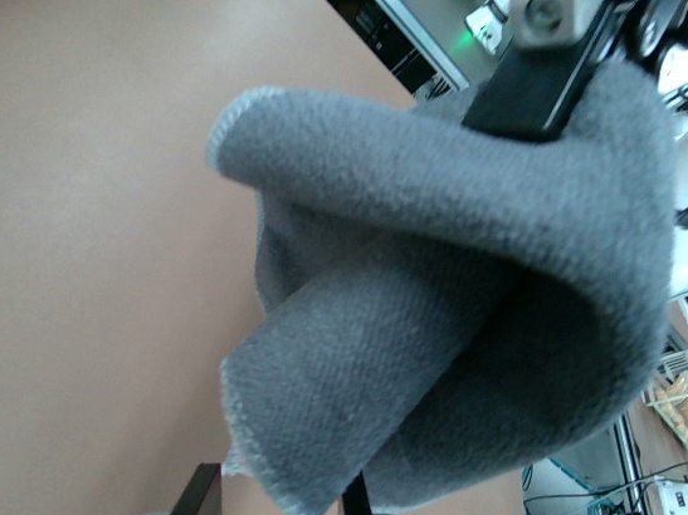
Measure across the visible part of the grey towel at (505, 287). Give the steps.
Real size ≈ 11.9 cm
Opposite edges: (264, 307), (669, 274)
Size in the image = √((669 − 264)² + (307 − 274)²) = 406 px
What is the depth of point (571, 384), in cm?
11.3
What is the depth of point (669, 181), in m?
0.098
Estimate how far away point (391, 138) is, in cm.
11.2
